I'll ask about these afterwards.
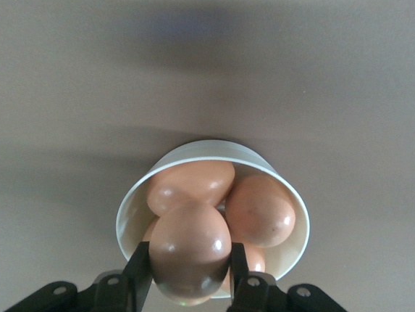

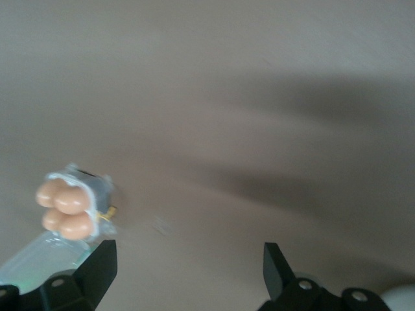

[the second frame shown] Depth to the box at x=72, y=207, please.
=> The box at x=72, y=207 is at a depth of 35.3 centimeters.
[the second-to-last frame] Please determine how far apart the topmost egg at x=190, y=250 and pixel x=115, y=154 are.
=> Pixel x=115, y=154 lies at a distance from the topmost egg at x=190, y=250 of about 10.2 centimeters.
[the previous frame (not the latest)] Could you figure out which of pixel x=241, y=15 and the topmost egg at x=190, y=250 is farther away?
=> Of pixel x=241, y=15 and the topmost egg at x=190, y=250, the more distant from the viewpoint is pixel x=241, y=15.
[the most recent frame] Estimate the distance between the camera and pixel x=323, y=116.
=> The distance from the camera to pixel x=323, y=116 is 23.1 centimeters.
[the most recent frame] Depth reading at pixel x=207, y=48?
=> Pixel x=207, y=48 is at a depth of 26.3 centimeters.
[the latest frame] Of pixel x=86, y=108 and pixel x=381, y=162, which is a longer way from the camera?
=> Ranking pixel x=86, y=108 and pixel x=381, y=162 by depth, the farther comes out as pixel x=86, y=108.
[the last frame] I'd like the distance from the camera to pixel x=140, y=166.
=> Pixel x=140, y=166 has a depth from the camera of 35.1 centimeters.
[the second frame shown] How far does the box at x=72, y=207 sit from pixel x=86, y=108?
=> From pixel x=86, y=108 to the box at x=72, y=207 it is 14.5 centimeters.
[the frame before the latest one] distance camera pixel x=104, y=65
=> As far as I can tell, pixel x=104, y=65 is 17.2 centimeters from the camera.
